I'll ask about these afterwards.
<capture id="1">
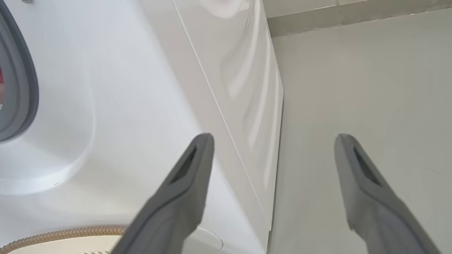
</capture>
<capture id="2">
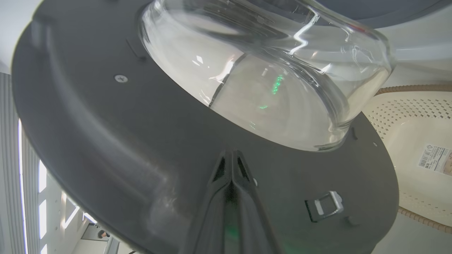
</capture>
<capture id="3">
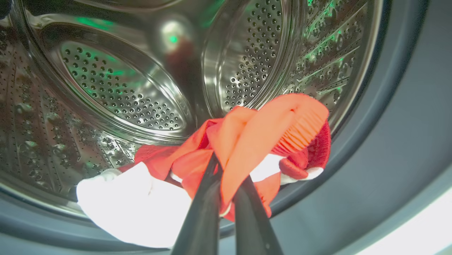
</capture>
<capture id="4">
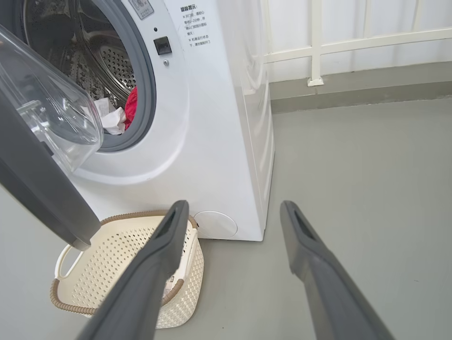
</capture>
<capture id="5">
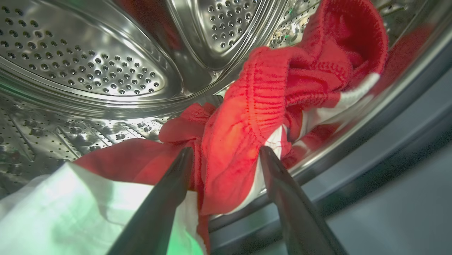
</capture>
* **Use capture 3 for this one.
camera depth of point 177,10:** 0.300m
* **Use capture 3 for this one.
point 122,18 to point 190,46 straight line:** 0.125m
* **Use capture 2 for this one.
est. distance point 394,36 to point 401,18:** 0.046m
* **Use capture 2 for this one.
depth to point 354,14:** 0.264m
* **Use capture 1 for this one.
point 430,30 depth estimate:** 0.806m
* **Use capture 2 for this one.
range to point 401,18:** 0.233m
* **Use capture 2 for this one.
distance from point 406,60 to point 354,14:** 0.135m
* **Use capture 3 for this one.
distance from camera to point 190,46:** 0.344m
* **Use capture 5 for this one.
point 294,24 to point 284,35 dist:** 0.024m
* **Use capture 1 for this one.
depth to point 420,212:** 0.458m
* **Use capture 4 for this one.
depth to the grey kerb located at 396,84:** 1.009m
